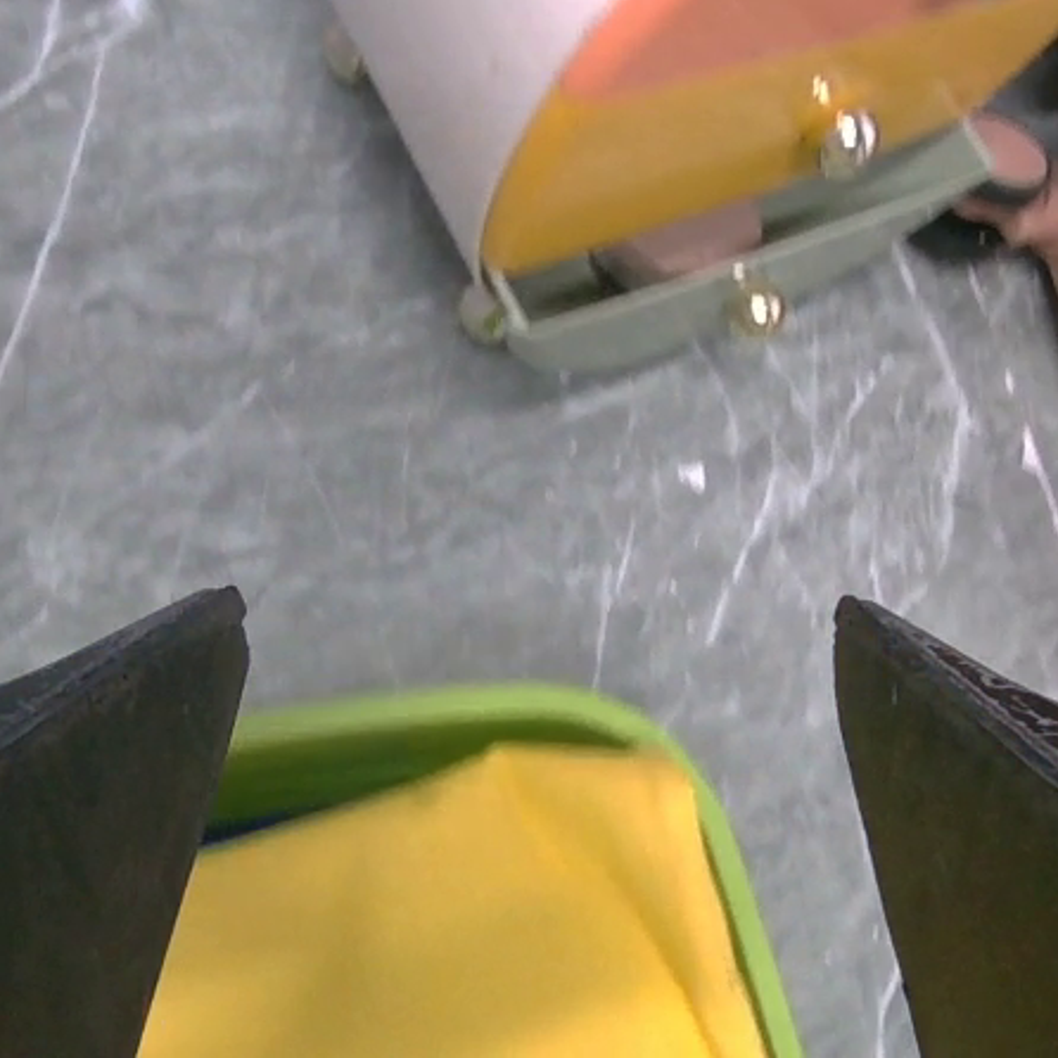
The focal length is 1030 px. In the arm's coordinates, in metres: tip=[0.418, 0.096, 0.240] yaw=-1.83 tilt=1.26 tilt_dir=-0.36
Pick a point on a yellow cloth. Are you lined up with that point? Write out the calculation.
Yellow cloth: at (470, 916)
Where the gripper would land, going straight down: (403, 736)
Offset right in the picture ≈ 0.021 m
Offset up in the picture ≈ -0.046 m
Picture right, in the arm's axes = (cos(yaw), sin(yaw)) = (cos(-1.83), sin(-1.83)) = (-0.256, -0.967)
Picture up, in the arm's axes = (-sin(yaw), cos(yaw)) = (0.967, -0.256)
Move = offset right · picture right + offset up · picture up = 0.021 · (-0.256, -0.967) + (-0.046) · (0.967, -0.256) = (-0.050, -0.009) m
New position = tip + move = (0.418, 0.096) + (-0.050, -0.009) = (0.368, 0.087) m
Distance to move = √((-0.050)² + (-0.009)²) = 0.051 m
Lined up (within 0.02 m)? 0.051 ≥ 0.02, so no
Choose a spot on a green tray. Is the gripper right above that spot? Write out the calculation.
Green tray: at (316, 755)
Where the gripper would land, going straight down: (403, 736)
Offset right in the picture ≈ -0.022 m
Offset up in the picture ≈ -0.006 m
Picture right, in the arm's axes = (cos(yaw), sin(yaw)) = (cos(-1.83), sin(-1.83)) = (-0.256, -0.967)
Picture up, in the arm's axes = (-sin(yaw), cos(yaw)) = (0.967, -0.256)
Move = offset right · picture right + offset up · picture up = -0.022 · (-0.256, -0.967) + (-0.006) · (0.967, -0.256) = (0.000, 0.023) m
New position = tip + move = (0.418, 0.096) + (0.000, 0.023) = (0.418, 0.119) m
Distance to move = √(0.000² + 0.023²) = 0.023 m
Lined up (within 0.02 m)? 0.023 ≥ 0.02, so no
